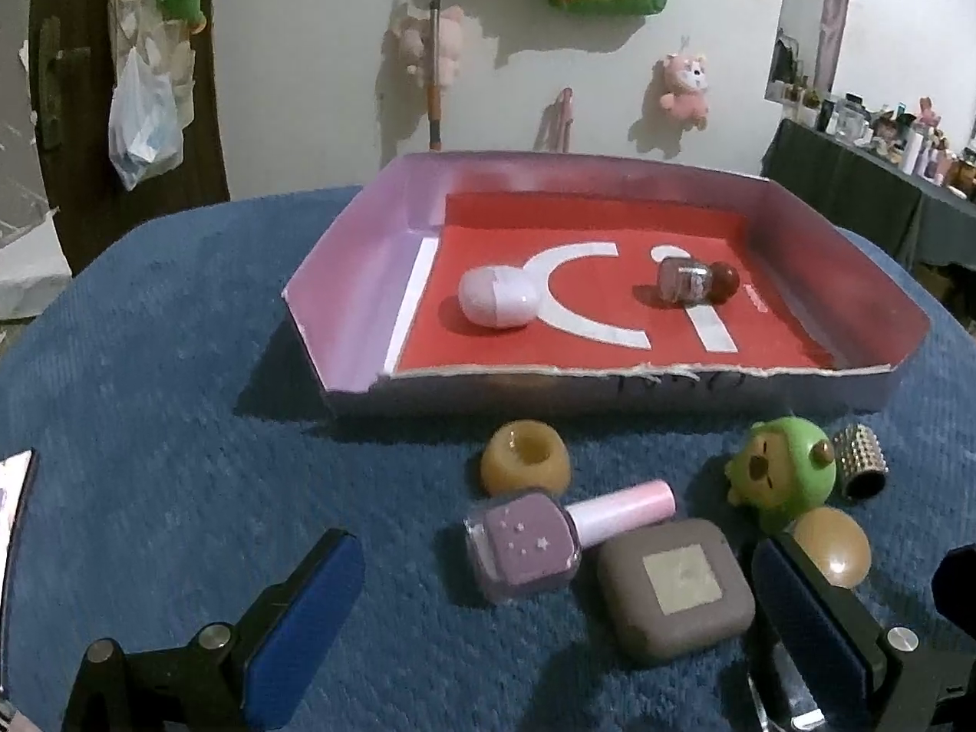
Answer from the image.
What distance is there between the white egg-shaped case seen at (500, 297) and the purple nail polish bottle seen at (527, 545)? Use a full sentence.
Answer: The estimated distance from the purple nail polish bottle seen at (527, 545) to the white egg-shaped case seen at (500, 297) is 13 cm.
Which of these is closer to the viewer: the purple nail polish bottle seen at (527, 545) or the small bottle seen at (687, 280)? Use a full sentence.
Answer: Of the purple nail polish bottle seen at (527, 545) and the small bottle seen at (687, 280), the one in front from the camera's view is the purple nail polish bottle.
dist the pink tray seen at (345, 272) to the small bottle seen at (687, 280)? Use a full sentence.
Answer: The vector from the pink tray seen at (345, 272) to the small bottle seen at (687, 280) has a length of 19 cm.
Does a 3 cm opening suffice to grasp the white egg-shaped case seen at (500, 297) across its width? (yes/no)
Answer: no
